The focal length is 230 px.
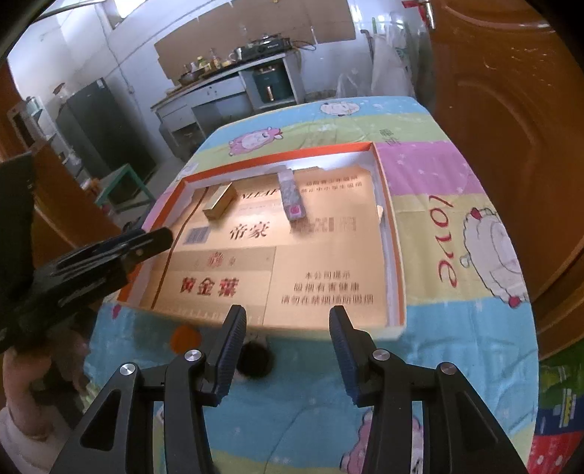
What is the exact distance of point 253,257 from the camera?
0.23 metres

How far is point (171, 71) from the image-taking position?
1.63 meters

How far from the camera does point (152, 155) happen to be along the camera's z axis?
245.3 centimetres

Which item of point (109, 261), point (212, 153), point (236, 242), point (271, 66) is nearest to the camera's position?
point (109, 261)

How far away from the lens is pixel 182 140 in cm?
182.9

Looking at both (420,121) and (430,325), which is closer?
(430,325)

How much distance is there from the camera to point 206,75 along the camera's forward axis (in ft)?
4.21

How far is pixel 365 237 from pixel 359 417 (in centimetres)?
15.6

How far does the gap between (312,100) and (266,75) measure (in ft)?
1.34

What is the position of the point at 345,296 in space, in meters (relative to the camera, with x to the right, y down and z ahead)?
(0.044, 0.049, 0.182)

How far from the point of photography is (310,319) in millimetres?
177

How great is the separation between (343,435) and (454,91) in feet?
3.08

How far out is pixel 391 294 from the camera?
0.556 ft

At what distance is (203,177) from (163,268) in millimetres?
161

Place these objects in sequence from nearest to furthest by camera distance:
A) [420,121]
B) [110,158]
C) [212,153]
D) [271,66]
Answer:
[420,121]
[212,153]
[271,66]
[110,158]

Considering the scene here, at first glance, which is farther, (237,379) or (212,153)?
(212,153)

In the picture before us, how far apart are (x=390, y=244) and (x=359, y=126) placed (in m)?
0.28

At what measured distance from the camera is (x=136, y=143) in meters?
2.14

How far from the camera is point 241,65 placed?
121.4 centimetres

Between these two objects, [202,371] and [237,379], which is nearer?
[202,371]

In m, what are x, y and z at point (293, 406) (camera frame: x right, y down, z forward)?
(0.001, 0.124, 0.136)

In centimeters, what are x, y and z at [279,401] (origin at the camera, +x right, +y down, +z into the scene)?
(-0.9, 12.3, 14.0)

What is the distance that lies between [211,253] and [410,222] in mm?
218
